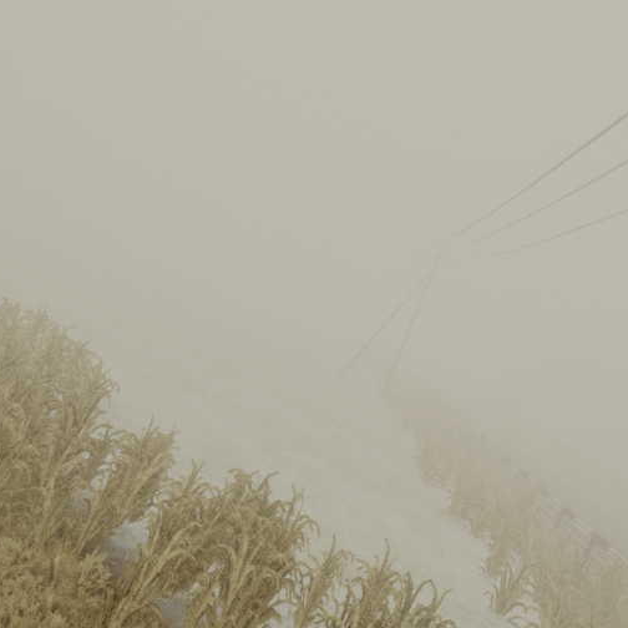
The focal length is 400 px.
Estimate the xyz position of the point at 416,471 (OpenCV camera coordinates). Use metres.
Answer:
(4.55, 7.00, 17.62)

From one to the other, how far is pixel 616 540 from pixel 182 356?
22.1 meters

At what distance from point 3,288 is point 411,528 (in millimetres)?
20729

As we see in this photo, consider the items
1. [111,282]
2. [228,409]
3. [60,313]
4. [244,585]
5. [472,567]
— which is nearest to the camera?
[244,585]

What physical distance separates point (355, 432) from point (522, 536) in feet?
32.9

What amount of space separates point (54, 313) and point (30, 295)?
7.39ft

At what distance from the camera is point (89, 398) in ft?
28.4

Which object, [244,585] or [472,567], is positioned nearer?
[244,585]

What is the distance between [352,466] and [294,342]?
33.8m

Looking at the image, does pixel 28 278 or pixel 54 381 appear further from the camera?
pixel 28 278

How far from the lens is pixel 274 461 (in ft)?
44.4

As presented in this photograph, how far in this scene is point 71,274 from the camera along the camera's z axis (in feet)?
97.7

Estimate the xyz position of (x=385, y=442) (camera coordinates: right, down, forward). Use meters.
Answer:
(3.89, 7.02, 21.62)

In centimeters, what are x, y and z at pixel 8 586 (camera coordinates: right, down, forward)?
(-338, 302, 451)

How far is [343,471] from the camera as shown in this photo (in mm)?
15165

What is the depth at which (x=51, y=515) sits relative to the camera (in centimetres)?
580

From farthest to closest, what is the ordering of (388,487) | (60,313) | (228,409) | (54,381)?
(60,313) → (228,409) → (388,487) → (54,381)

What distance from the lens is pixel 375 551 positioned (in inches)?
420

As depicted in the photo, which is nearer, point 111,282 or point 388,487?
point 388,487

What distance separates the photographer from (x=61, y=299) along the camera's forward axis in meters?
21.9
